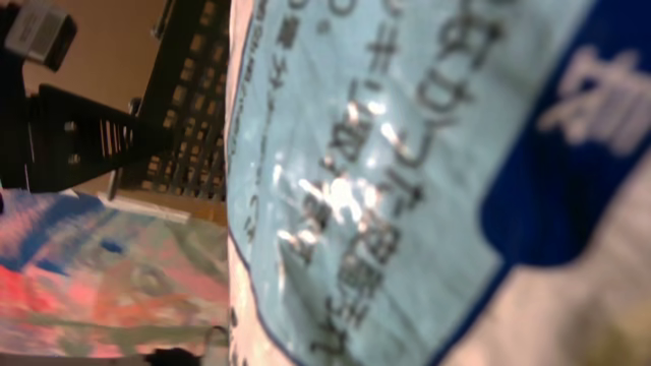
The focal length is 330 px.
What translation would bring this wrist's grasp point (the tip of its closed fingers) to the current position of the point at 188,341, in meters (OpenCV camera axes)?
(-0.457, 0.511, 1.025)

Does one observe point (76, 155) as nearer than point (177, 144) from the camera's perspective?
Yes

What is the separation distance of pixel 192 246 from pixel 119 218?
0.21 m

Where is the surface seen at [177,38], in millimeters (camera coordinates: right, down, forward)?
(-172, -170, 389)

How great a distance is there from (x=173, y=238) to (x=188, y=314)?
0.30m

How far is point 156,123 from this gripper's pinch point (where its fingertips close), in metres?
0.41

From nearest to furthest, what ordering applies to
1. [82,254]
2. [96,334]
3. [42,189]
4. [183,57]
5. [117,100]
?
[42,189], [183,57], [117,100], [82,254], [96,334]

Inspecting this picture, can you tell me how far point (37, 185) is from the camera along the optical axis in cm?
19.9

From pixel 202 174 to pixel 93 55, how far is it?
46.4 centimetres

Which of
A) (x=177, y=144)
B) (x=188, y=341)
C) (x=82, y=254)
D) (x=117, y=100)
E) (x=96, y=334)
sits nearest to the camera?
(x=177, y=144)

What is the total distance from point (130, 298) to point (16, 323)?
0.29 meters

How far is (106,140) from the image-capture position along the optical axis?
22.0 cm

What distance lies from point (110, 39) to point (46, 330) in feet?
2.85

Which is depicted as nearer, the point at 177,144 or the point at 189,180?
the point at 177,144

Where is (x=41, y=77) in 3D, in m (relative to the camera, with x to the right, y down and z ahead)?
(-0.597, -0.220, 0.694)

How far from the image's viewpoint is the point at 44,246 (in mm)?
861

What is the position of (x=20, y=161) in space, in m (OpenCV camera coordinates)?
(-0.182, -0.012, 0.197)

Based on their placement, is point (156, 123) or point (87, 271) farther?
point (87, 271)

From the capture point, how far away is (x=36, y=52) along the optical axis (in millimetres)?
224

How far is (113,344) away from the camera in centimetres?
104.5

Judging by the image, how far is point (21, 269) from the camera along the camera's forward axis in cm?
86.9

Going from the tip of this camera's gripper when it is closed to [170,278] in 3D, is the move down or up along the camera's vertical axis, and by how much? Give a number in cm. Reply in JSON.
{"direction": "down", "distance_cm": 26.4}

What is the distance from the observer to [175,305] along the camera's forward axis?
105.4 centimetres

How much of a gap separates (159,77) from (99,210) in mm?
641

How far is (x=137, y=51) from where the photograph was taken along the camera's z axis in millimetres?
728

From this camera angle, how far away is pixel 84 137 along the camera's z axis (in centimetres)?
21.2
